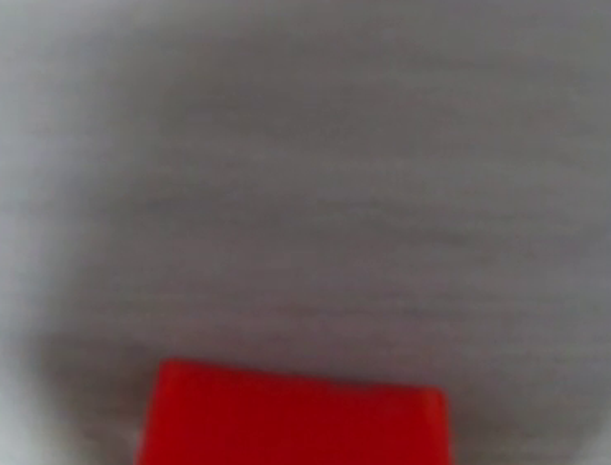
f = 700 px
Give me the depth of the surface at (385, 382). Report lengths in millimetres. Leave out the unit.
74

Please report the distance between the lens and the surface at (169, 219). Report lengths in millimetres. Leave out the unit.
62

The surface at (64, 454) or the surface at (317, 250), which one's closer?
surface at (317, 250)

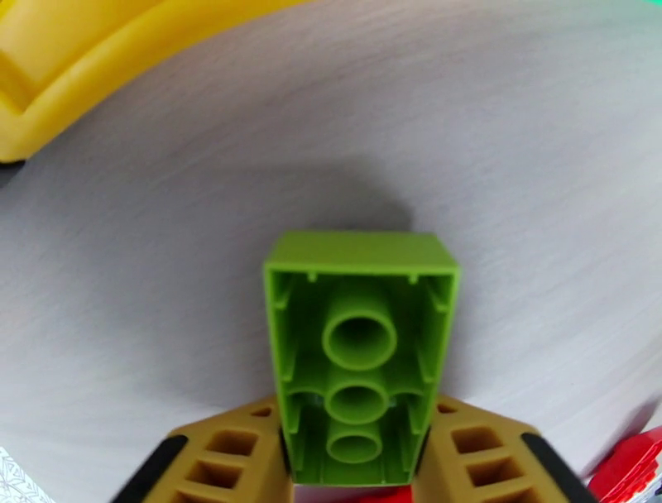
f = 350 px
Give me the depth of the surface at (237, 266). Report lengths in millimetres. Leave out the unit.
73

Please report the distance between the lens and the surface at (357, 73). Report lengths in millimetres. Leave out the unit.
61

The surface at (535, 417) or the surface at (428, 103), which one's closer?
surface at (428, 103)

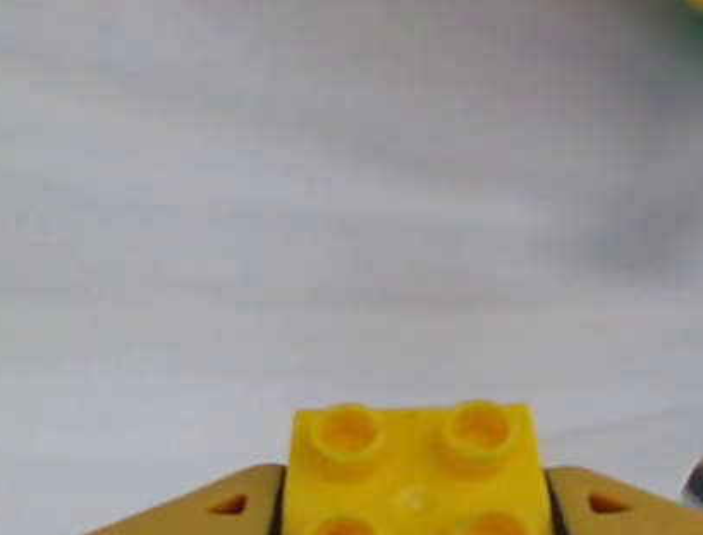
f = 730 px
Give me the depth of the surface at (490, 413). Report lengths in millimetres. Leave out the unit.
89

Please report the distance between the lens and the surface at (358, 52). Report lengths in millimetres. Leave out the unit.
210

